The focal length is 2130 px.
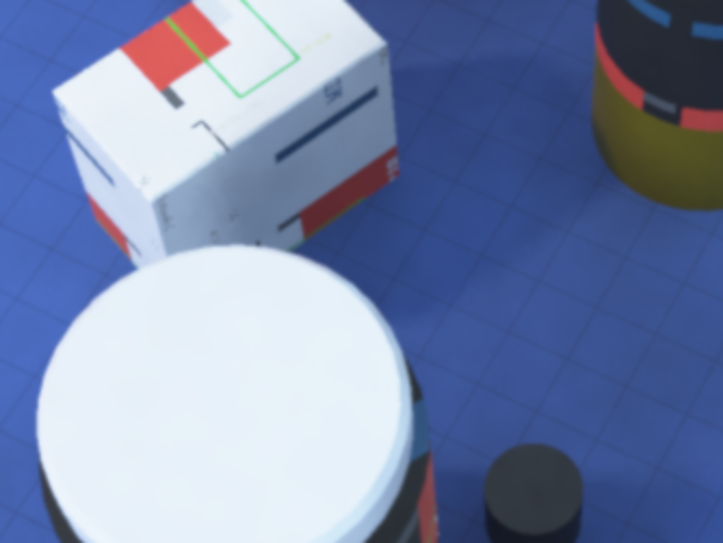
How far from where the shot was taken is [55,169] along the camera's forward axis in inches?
23.68

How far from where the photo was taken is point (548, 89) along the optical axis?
1.983ft

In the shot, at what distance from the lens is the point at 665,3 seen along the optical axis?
50.8cm

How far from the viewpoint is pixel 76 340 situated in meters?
0.439

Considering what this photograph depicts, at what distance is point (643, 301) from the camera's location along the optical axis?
22.39 inches

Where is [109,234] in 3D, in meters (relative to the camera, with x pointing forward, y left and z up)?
(0.588, 0.069, 0.010)

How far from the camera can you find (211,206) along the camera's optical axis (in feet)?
1.769

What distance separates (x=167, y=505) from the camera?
41.9 cm

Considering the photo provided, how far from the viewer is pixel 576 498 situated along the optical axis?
519 mm

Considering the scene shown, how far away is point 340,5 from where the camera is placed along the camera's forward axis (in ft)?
1.787
